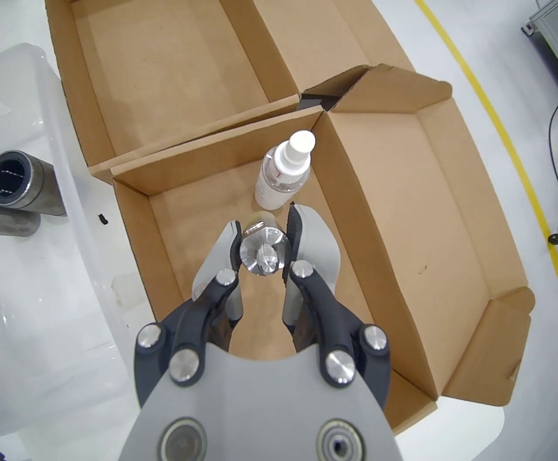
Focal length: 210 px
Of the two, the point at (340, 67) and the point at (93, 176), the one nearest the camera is the point at (93, 176).
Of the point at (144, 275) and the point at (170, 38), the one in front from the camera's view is the point at (144, 275).
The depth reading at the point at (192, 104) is 10.3 inches.
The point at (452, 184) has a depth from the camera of 12.0 inches.
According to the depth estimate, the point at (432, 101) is 11.6 inches from the camera.
